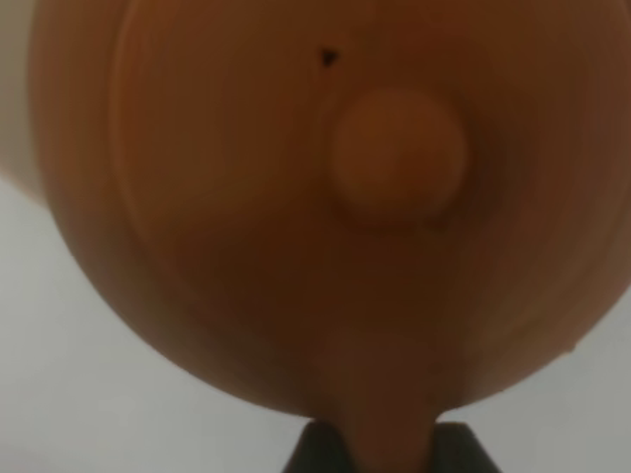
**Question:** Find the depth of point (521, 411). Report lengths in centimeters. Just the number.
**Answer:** 22.7

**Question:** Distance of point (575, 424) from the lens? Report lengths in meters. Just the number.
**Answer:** 0.232

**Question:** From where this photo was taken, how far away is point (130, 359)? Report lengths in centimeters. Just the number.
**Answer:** 19.9

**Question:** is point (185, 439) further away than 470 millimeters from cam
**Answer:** no

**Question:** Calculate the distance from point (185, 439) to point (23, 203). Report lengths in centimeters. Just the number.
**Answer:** 6.9

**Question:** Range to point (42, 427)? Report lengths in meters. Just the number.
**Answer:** 0.202

